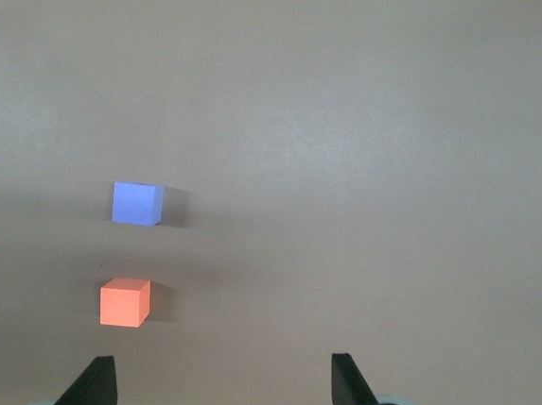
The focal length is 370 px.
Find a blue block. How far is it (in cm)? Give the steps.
Position in the image: (137, 202)
Edge pixels: (135, 223), (139, 183)
Span in pixels = sqrt((139 - 135)^2 + (223 - 183)^2) = 40 px
Actual span ≈ 6.1 cm
Distance from the camera = focal length * actual span / span in pixels = 370 * 6.1 / 40 = 56.4 cm
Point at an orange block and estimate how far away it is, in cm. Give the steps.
Position in the image: (125, 296)
Edge pixels: (101, 301), (149, 303)
Span in pixels = sqrt((149 - 101)^2 + (303 - 301)^2) = 48 px
Actual span ≈ 7.6 cm
Distance from the camera = focal length * actual span / span in pixels = 370 * 7.6 / 48 = 58.6 cm
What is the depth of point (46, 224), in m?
0.610
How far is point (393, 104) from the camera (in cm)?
56.9
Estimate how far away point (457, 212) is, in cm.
59.4
